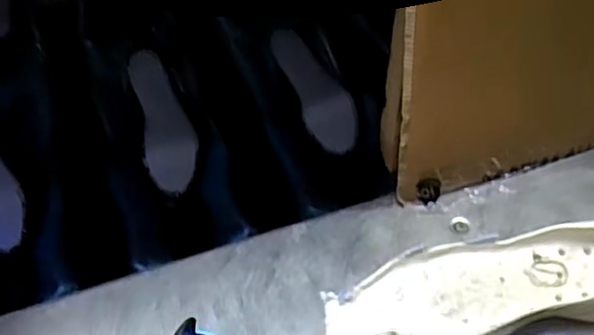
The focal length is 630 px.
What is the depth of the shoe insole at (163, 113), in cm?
75.0
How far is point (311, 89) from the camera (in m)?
0.768
